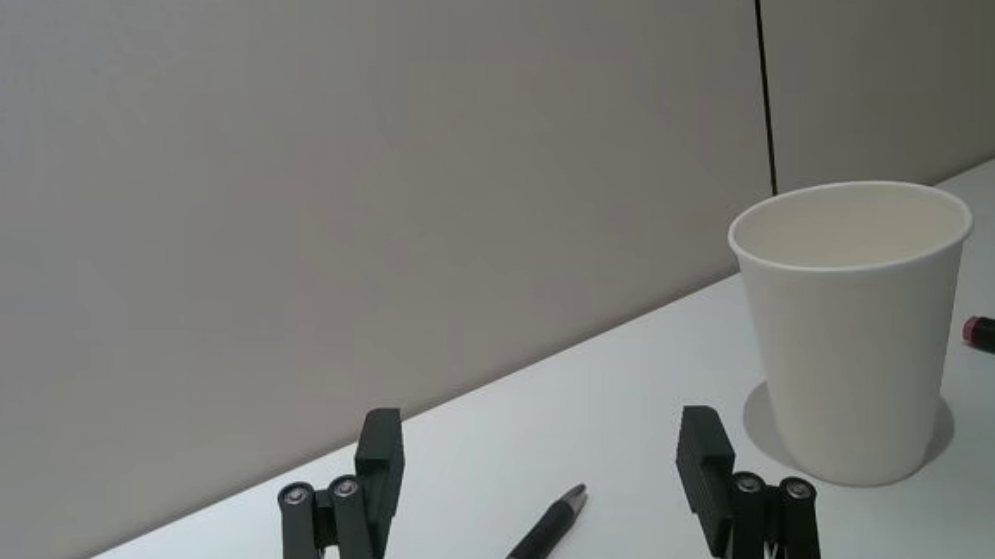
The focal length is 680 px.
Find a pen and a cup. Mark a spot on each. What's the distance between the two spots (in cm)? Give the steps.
Pen: at (559, 518), depth ≈ 30.3 cm
Cup: at (854, 347), depth ≈ 25.5 cm
Difference in the image plane ≈ 13.5 cm
Depth difference = 30.3 - 25.5 = 4.8 cm
Distance = sqrt(difference in the image plane^2 + depth difference^2) = sqrt(13.5^2 + 4.8^2) = 14.3 cm
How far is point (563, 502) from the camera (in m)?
0.31
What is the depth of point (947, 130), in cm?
54.7
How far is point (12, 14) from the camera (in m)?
0.29
